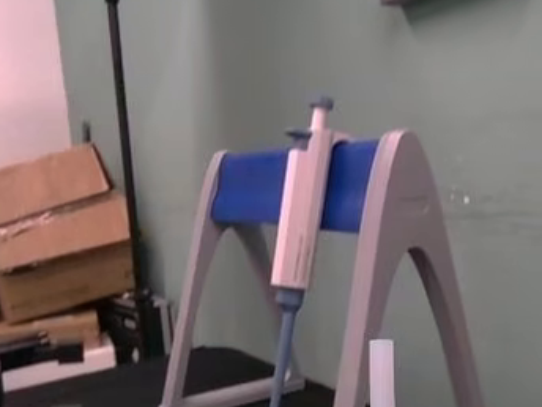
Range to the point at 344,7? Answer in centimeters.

106.2

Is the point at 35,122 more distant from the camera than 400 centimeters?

No

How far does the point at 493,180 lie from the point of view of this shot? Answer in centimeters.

80.7

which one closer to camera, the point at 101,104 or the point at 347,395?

point at 347,395

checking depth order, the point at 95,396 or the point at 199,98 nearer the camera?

point at 95,396

